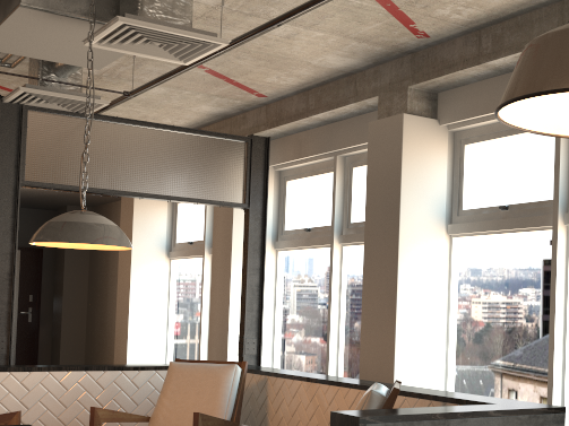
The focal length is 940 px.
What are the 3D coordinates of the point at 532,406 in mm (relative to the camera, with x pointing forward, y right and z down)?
(4334, 1180, 924)

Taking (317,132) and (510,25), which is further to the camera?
(317,132)

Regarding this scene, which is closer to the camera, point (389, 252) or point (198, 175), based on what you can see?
point (389, 252)

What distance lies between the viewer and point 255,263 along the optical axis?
829 centimetres

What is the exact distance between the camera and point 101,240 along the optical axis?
5028 mm

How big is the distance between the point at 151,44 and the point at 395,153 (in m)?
1.93

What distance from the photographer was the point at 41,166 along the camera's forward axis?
7.58 metres

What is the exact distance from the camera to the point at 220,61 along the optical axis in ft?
24.2

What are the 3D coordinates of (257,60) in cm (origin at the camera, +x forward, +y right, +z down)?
(725, -17, -112)

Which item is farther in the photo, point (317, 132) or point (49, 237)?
point (317, 132)

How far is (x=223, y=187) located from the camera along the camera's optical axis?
8217 mm

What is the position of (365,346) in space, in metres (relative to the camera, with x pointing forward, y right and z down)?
(6.83, 0.60, 0.97)

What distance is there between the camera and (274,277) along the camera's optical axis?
30.4ft

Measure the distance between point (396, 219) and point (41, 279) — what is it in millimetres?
9263

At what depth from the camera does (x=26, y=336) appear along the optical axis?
576 inches

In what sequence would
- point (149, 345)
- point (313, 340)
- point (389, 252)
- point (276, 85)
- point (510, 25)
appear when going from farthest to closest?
point (149, 345) > point (313, 340) > point (276, 85) > point (389, 252) > point (510, 25)

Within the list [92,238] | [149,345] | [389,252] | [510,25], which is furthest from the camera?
[149,345]

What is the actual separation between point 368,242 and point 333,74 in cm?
141

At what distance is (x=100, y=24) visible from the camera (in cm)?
580

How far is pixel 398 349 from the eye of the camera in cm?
651

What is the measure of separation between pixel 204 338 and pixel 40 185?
3557mm

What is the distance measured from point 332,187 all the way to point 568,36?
23.8 feet

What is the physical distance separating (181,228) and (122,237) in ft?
21.4
